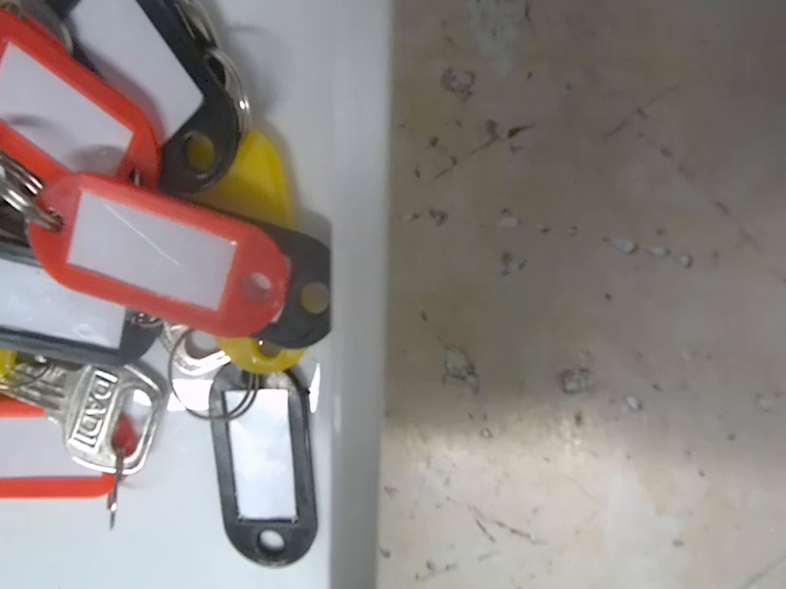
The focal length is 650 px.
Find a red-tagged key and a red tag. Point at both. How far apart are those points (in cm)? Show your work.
Red-tagged key: at (29, 98), depth: about 12.1 cm
Red tag: at (144, 250), depth: about 12.0 cm
Offset in the image plane: about 3.5 cm
Depth offset = 12.1 - 12.0 = 0.1 cm
Straight-line distance = sqrt(offset in the image plane^2 + depth offset^2) = sqrt(3.5^2 + 0.1^2) = 3.5 cm
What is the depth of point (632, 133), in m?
0.12
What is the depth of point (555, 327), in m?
0.13
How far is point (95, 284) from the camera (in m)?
0.12
